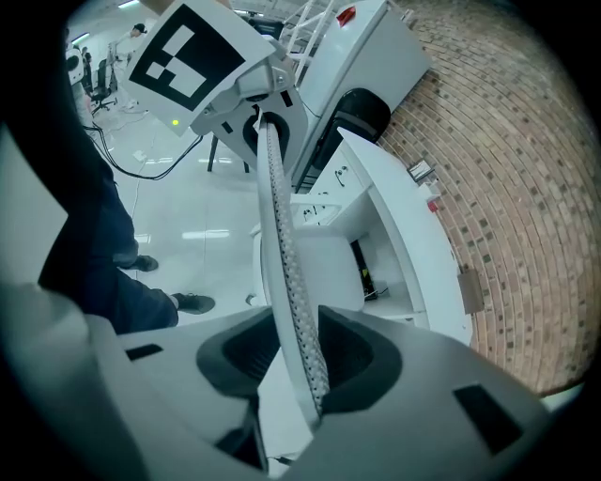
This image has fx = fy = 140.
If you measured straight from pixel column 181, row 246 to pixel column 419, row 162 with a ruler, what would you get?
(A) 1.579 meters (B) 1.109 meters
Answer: (A)
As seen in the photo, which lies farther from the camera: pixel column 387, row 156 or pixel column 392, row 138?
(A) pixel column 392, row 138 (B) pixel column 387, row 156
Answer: (A)
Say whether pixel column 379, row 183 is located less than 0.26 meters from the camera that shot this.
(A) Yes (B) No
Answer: (B)
